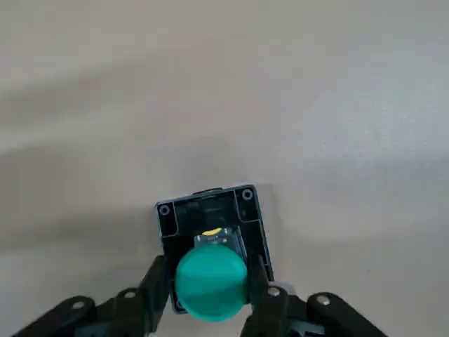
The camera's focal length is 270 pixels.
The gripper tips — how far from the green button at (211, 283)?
The gap is 16 millimetres.
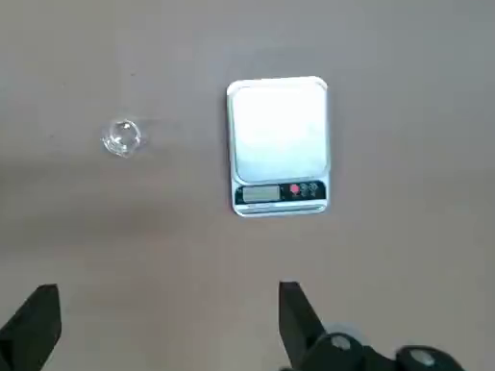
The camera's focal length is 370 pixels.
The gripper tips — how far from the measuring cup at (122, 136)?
The gap is 431 millimetres.
